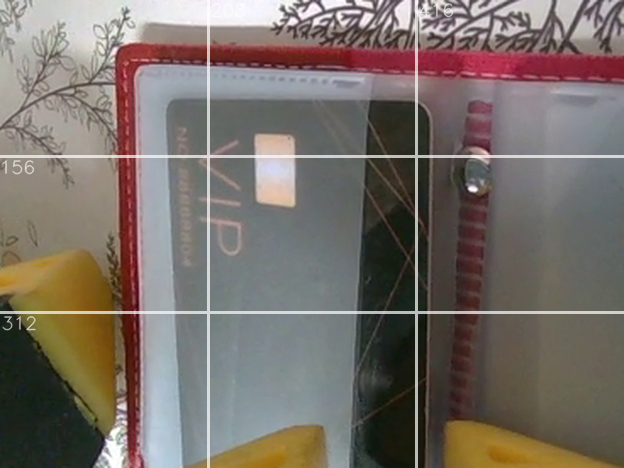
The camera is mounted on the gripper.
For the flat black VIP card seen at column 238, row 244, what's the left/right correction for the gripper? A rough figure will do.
Left: 27 millimeters

